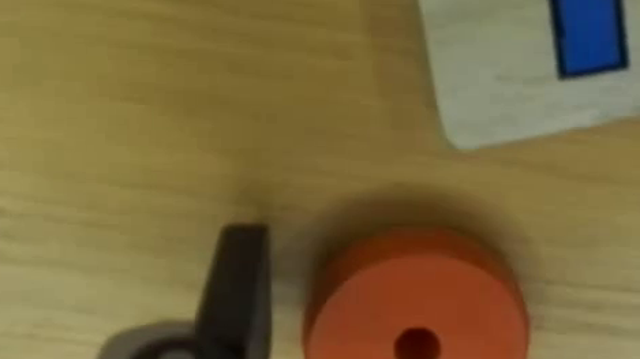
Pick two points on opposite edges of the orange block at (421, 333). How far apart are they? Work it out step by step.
True size ≈ 3.6 cm
Endpoints: (303, 333), (530, 333)
Apparent size = 530 − 303 = 227 px
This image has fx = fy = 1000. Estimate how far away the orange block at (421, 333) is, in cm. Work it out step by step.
Depth = focal length × true size ÷ apparent size = 1000 × 3.6 ÷ 227 = 15.9 cm
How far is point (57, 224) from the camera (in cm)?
16.1
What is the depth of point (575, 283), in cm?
16.7
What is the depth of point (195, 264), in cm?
16.4
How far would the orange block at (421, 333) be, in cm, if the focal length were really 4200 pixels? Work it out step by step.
Depth = focal length × true size ÷ apparent size = 4200 × 3.6 ÷ 227 = 66.6 cm
